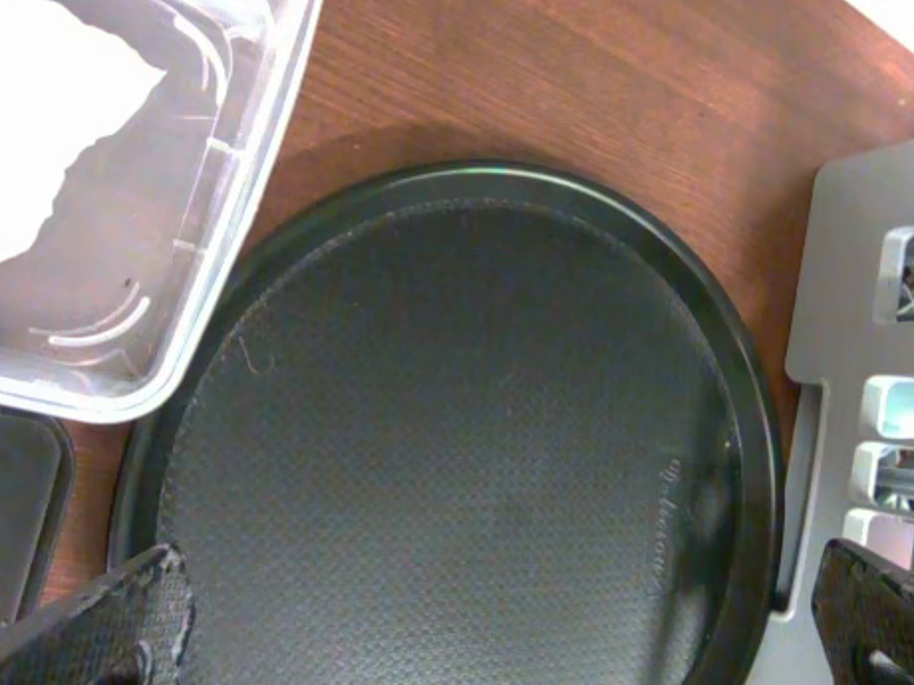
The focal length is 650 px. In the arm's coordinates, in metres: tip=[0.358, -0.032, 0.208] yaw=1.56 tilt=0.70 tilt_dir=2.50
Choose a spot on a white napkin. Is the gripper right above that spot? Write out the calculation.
White napkin: pixel (4, 82)
Where the gripper would land: (290, 463)
Gap right in the picture ≈ -0.105 m
Gap up in the picture ≈ 0.137 m
Picture right, in the arm's axes = (cos(yaw), sin(yaw)) = (cos(1.56), sin(1.56)) = (0.011, 1.000)
Picture up, in the arm's axes = (-sin(yaw), cos(yaw)) = (-1.000, 0.011)
Move = gap right × picture right + gap up × picture up = -0.105 × (0.011, 1.000) + 0.137 × (-1.000, 0.011) = (-0.138, -0.103) m
New position = tip + move = (0.358, -0.032) + (-0.138, -0.103) = (0.220, -0.135) m
Distance to move = √((-0.138)² + (-0.103)²) = 0.172 m
Lined up (within 0.02 m)? 0.172 ≥ 0.02, so no
